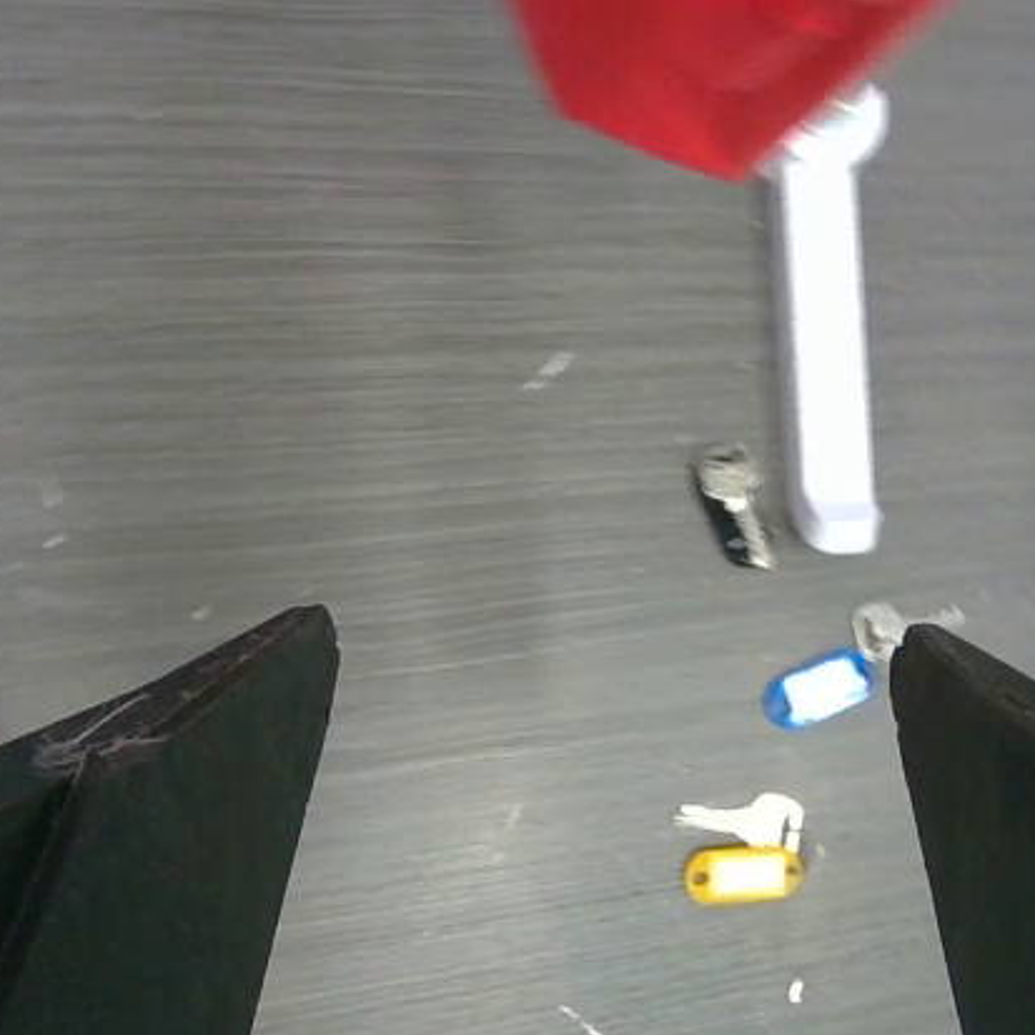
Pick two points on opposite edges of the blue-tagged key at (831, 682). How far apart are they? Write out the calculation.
Real size ≈ 4.9 cm
Edge pixels: (767, 715), (870, 664)
Size in the image = √((870 - 767)² + (715 - 664)²) = 115 px
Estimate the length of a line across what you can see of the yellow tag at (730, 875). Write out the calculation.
Real size ≈ 4.8 cm
Edge pixels: (685, 875), (800, 875)
Size in the image = 800 - 685 = 115 px
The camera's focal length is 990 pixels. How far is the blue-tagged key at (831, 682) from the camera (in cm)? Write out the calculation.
Depth = focal length × real size / size in the image = 990 × 4.9 / 115 = 42.2 cm
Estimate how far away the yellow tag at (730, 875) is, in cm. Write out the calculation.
Depth = focal length × real size / size in the image = 990 × 4.8 / 115 = 41.3 cm
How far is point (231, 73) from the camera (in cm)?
37.0
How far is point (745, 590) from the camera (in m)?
0.403
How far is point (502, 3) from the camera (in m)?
0.398
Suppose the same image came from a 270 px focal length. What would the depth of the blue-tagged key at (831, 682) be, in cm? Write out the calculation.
Depth = focal length × real size / size in the image = 270 × 4.9 / 115 = 11.5 cm
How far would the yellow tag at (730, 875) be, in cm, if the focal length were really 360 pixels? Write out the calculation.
Depth = focal length × real size / size in the image = 360 × 4.8 / 115 = 15.0 cm
